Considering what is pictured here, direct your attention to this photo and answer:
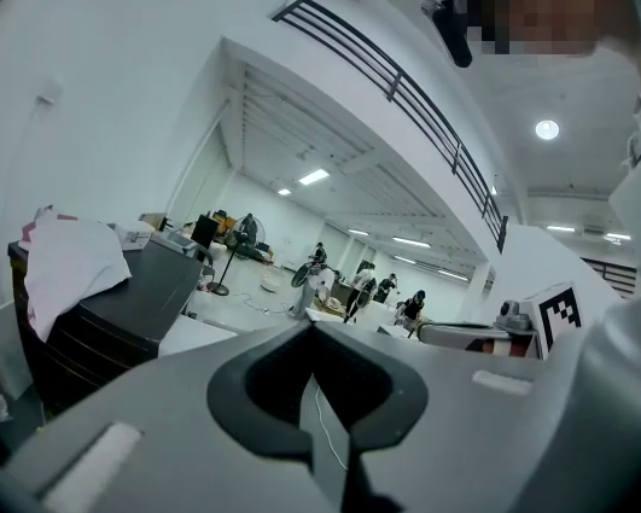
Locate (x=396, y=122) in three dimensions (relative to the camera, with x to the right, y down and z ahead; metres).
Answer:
(0.801, -1.339, 1.509)

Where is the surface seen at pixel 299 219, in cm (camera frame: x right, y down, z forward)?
(-62.6, -114.7, 548.6)

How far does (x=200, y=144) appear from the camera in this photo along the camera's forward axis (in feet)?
5.781

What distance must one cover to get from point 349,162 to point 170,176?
2433 mm

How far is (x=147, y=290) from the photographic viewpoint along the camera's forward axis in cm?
39.1

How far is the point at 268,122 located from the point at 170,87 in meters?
1.912

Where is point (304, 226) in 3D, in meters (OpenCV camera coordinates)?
(-0.481, -0.930, 5.559)

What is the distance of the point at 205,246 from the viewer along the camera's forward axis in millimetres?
3003

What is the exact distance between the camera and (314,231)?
5.661 metres

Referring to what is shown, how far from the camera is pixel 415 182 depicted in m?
1.979

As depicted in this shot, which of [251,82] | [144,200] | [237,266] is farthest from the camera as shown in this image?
[237,266]

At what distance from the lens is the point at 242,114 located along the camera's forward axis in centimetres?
225.6

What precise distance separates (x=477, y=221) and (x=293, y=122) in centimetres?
335.2

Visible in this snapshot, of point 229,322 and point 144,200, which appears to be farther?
point 229,322

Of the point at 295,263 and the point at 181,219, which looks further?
the point at 295,263

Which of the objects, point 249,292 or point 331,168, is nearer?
point 331,168

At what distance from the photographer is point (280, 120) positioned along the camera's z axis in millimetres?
2200

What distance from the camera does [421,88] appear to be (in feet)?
5.520

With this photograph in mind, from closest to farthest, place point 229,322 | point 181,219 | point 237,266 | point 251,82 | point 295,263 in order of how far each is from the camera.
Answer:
point 251,82 < point 229,322 < point 181,219 < point 237,266 < point 295,263

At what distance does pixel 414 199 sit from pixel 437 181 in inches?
42.31

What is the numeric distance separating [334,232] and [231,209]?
10.295 ft

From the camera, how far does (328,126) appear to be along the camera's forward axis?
1992mm

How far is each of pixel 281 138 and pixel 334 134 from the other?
1.133m
